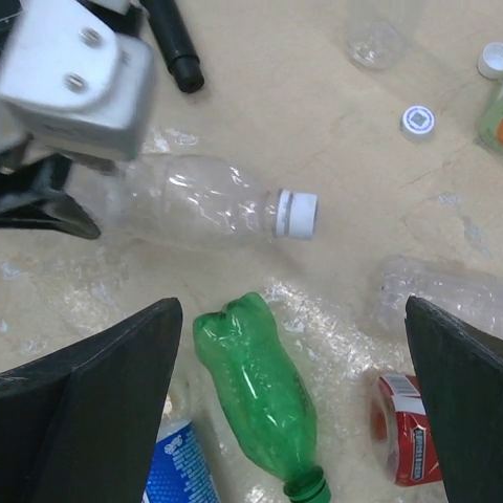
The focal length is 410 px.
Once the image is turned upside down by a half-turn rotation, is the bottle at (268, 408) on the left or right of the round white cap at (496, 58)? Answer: Right.
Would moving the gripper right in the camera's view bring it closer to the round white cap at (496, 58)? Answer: Yes.
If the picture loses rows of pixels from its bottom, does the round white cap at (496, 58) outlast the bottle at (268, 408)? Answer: Yes.
